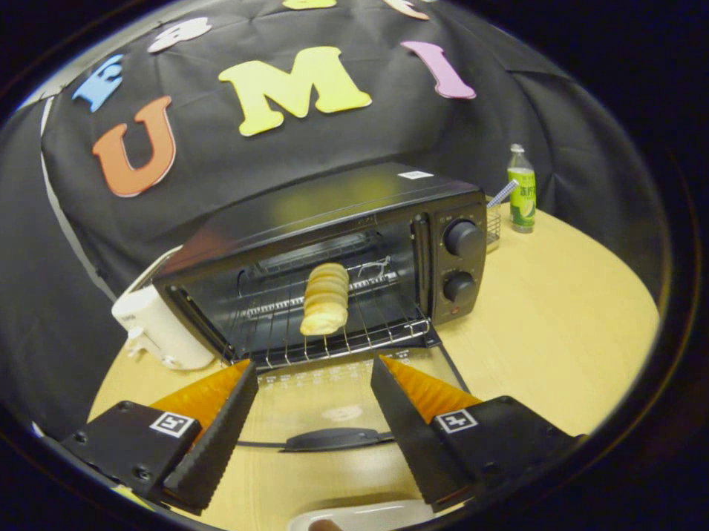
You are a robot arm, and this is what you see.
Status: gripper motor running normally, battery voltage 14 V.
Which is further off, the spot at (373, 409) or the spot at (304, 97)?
the spot at (304, 97)
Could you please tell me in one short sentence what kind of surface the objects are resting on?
They are resting on a light wood-coloured table with a curved edge.
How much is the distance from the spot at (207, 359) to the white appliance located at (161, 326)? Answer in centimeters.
around 9.2 cm
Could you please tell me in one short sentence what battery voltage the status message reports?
The reported battery voltage is 14 V.
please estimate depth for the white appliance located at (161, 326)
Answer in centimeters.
around 22.2 cm
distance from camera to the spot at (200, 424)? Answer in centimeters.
around 5.9 cm
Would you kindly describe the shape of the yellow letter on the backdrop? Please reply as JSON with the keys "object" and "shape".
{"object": "yellow letter", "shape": "capital M"}
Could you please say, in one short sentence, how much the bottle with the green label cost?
I'm sorry, but I can't tell the bottle's price from the photo.
